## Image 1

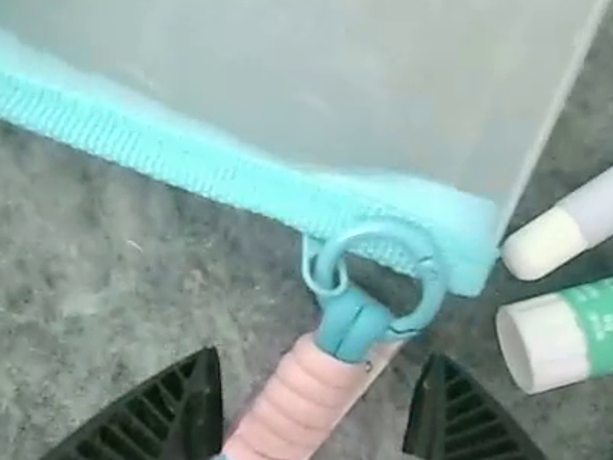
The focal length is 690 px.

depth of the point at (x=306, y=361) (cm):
13
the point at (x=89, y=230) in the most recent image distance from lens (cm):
15
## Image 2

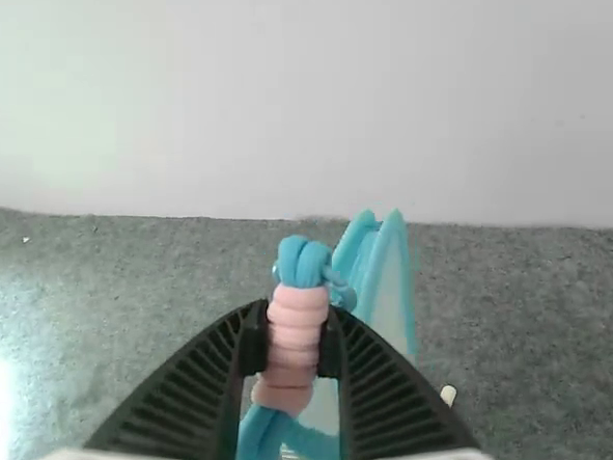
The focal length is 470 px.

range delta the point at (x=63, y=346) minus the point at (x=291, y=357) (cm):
42
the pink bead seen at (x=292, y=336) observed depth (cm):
12
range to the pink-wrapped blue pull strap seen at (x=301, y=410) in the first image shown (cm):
13
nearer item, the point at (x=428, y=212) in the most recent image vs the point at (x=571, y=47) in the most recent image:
point at (x=571, y=47) in the most recent image
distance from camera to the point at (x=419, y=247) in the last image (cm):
52
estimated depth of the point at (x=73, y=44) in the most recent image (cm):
51
